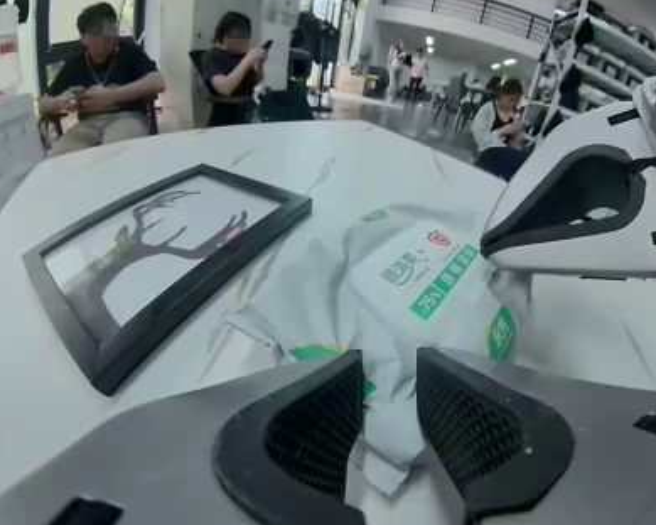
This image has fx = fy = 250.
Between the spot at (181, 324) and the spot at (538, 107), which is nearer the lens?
the spot at (181, 324)

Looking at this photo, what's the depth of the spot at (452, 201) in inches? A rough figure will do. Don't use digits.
eleven inches

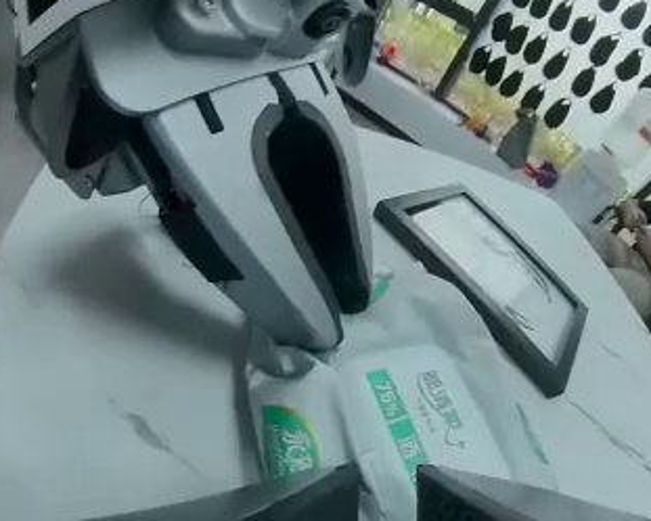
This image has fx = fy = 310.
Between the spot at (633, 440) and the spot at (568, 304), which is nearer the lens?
the spot at (633, 440)

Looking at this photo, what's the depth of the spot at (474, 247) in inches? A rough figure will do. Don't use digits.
ten inches

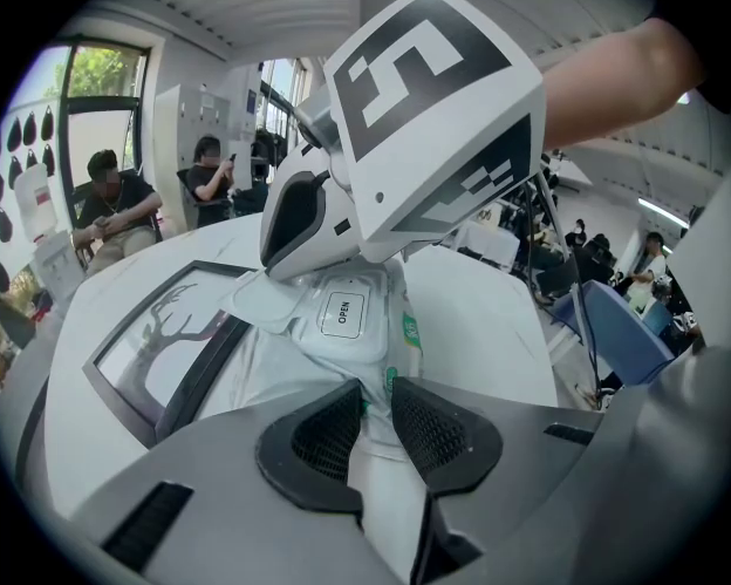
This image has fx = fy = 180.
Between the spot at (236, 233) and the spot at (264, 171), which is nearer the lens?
the spot at (236, 233)

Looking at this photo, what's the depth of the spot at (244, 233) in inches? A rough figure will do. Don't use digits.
thirteen inches

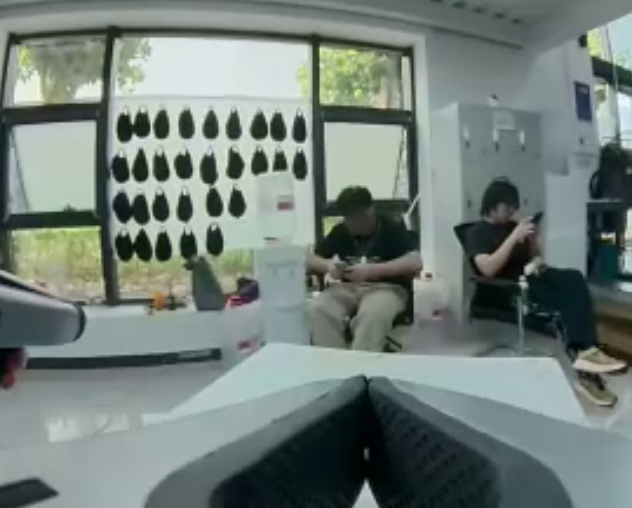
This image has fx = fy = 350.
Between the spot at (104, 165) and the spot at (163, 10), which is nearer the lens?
the spot at (163, 10)

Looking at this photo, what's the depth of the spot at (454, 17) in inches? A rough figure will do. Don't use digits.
one hundred three inches

